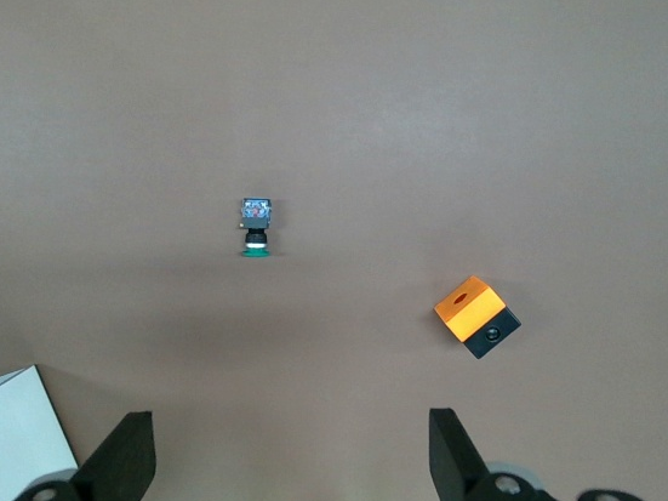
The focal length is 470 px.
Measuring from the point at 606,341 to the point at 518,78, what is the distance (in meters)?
0.387

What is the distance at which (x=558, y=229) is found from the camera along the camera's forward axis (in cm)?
64.5

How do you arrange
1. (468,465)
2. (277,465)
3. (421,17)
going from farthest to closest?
(277,465) → (421,17) → (468,465)

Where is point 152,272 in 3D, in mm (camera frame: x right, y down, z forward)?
(-259, 31, 660)

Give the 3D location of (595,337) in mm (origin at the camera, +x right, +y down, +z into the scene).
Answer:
(370, 124, 669)

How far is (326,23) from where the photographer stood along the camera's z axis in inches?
23.85

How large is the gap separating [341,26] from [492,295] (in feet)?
1.296

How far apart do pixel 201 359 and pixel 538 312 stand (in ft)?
1.594

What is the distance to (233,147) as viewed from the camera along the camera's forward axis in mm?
632

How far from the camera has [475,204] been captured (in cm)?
64.1

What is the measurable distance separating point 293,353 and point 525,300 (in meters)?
0.335

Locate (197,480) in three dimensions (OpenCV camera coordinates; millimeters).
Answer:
(-210, 353, 711)

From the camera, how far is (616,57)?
61.0 cm

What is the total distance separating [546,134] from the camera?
626 mm

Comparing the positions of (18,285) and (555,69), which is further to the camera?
(18,285)

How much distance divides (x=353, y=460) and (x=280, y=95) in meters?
0.537

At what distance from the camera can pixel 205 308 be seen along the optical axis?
0.667 meters

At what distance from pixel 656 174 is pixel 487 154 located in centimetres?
22.8

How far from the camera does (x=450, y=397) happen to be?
68.5 centimetres

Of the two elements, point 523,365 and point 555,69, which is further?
point 523,365

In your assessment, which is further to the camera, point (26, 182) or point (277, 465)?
point (277, 465)

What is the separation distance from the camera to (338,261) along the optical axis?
2.150 feet

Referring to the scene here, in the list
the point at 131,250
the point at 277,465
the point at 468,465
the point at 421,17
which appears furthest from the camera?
the point at 277,465
